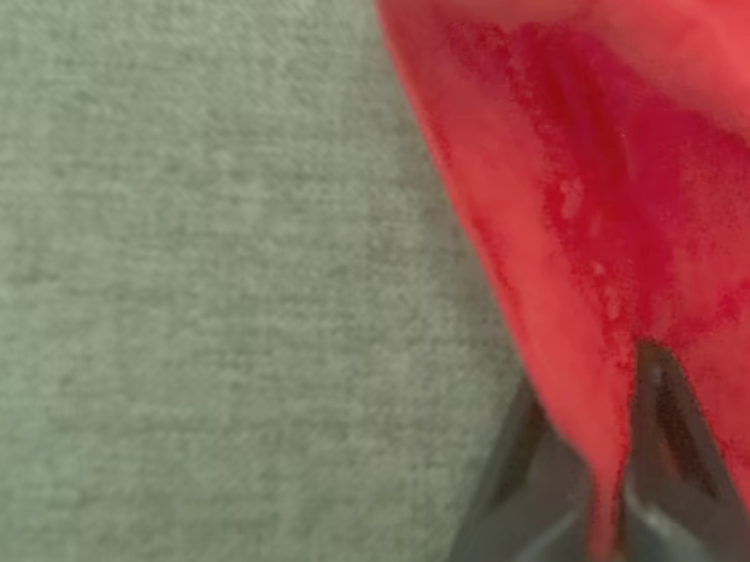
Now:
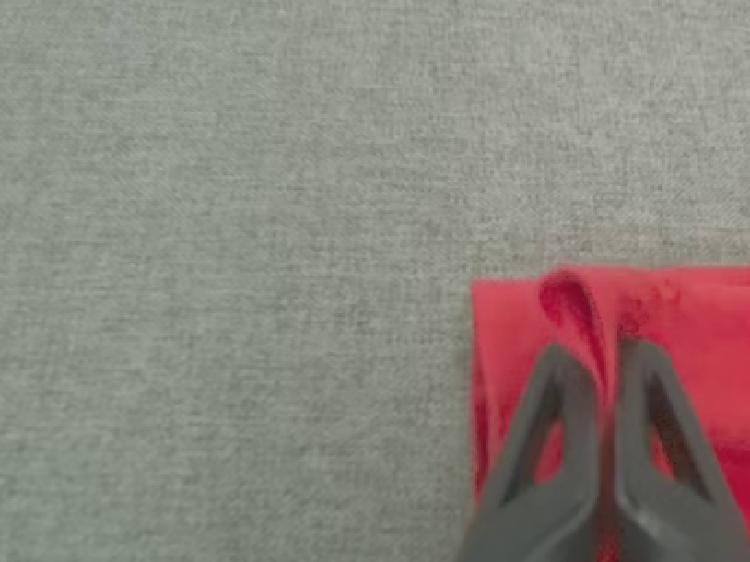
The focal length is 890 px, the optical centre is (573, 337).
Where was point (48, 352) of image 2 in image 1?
out of view
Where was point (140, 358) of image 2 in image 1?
out of view
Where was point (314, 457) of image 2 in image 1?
out of view
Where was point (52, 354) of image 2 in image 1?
out of view
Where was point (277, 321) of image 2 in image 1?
out of view
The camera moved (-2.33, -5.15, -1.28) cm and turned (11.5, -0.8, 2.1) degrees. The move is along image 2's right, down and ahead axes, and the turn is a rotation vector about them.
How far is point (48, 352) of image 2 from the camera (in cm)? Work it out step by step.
In image 1: out of view, so can't triangulate
Estimated depth ≈ 13.0 cm
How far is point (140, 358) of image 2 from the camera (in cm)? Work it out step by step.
In image 1: out of view, so can't triangulate
Estimated depth ≈ 13.1 cm
